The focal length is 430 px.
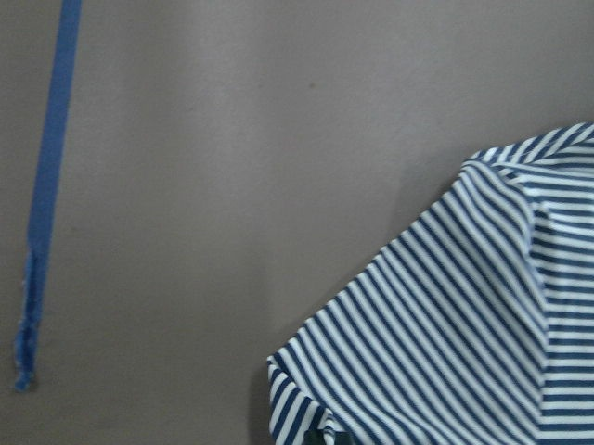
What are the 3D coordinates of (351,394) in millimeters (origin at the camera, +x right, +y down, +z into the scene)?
(23, 73, 185)

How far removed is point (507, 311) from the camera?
0.198 meters

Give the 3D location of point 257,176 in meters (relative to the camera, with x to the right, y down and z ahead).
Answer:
(-0.019, -0.023, 0.210)

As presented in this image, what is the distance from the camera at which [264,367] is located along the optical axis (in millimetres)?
188

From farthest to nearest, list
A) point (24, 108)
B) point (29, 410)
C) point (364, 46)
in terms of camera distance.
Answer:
point (364, 46), point (24, 108), point (29, 410)

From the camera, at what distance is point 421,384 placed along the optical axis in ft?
0.624

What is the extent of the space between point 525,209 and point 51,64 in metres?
0.238

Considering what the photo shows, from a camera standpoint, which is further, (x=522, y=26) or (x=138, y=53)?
(x=522, y=26)

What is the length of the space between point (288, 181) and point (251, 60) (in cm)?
6.9

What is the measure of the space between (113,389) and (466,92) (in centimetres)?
23.0

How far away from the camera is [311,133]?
0.220 meters

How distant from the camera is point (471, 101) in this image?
239 millimetres

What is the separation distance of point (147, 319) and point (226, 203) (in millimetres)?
63

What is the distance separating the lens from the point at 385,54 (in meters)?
0.238

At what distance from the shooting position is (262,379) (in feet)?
0.612

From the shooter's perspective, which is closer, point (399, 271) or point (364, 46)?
point (399, 271)

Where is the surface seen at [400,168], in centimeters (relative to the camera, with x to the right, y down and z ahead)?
(5.3, -2.9, 22.2)

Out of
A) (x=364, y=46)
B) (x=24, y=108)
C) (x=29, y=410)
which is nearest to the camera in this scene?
(x=29, y=410)

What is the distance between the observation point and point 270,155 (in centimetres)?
21.3

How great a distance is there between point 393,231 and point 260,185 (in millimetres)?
69

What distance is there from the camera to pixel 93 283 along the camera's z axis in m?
0.186

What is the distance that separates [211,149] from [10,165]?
8.9 cm

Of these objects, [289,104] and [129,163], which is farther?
[289,104]
